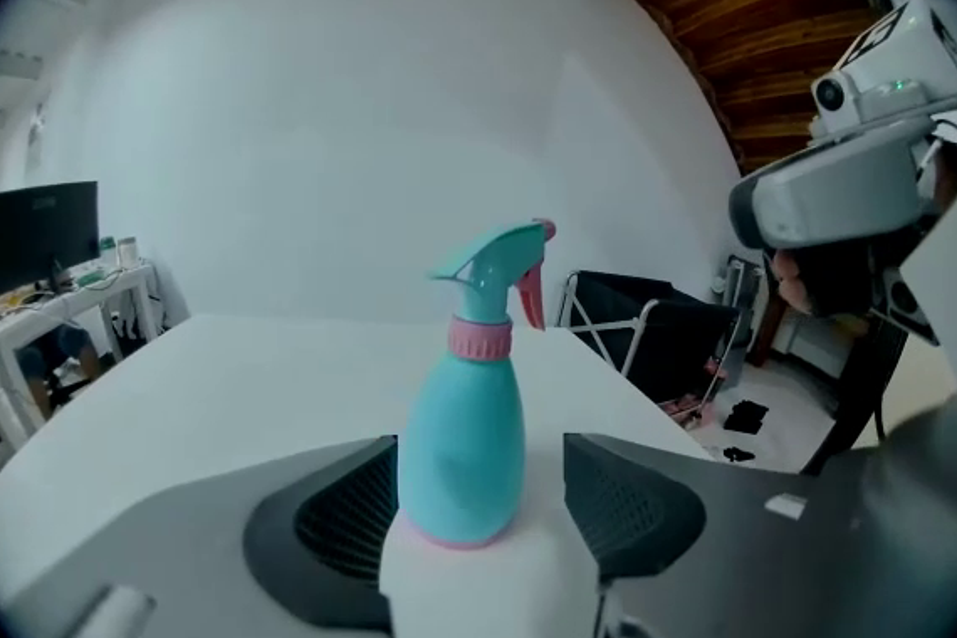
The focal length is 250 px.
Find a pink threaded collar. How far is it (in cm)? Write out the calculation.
Pixel: (482, 339)
Edge pixels: (449, 337), (511, 343)
Size in pixels = sqrt((511 - 449)^2 + (343 - 337)^2) = 62 px
Physical size: about 2.8 cm
Depth = focal length * physical size / size in pixels = 250 * 2.8 / 62 = 11.3 cm
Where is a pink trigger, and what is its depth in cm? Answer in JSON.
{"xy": [533, 298], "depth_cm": 14.6}
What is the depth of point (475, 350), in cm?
11.0
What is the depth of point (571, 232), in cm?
119.0
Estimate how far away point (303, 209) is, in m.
0.894
